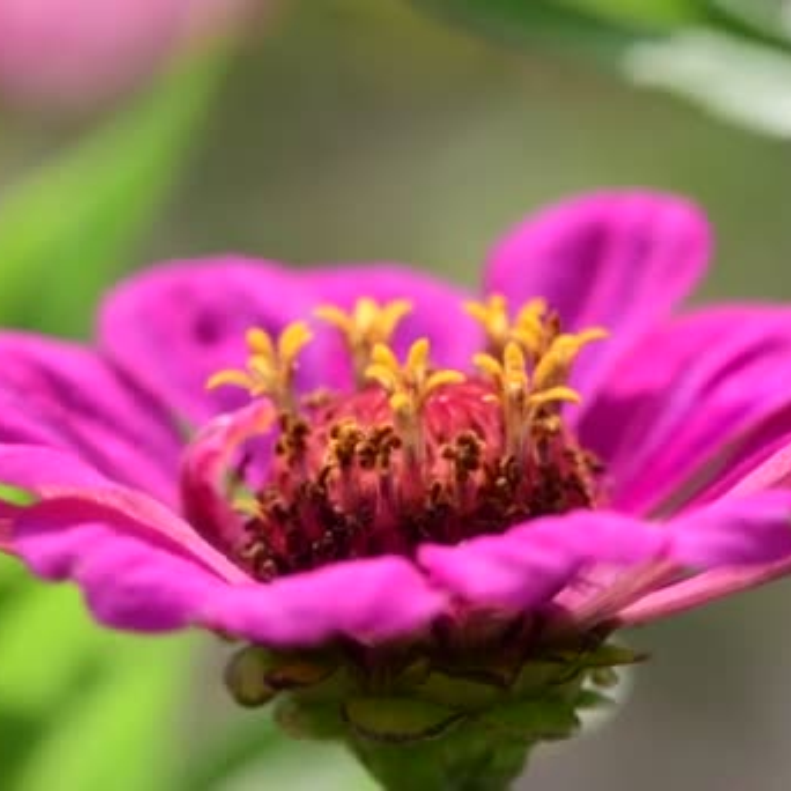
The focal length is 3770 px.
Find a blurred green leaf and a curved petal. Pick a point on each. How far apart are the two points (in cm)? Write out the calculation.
Blurred green leaf: at (70, 218), depth: about 30.0 cm
Curved petal: at (209, 597), depth: about 20.0 cm
Gap in the image plane: about 2.7 cm
Depth gap = 30.0 - 20.0 = 10.0 cm
Distance = sqrt(gap in the image plane^2 + depth gap^2) = sqrt(2.7^2 + 10.0^2) = 10.4 cm
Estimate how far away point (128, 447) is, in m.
0.246
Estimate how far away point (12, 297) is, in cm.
29.6
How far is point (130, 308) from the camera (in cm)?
25.3
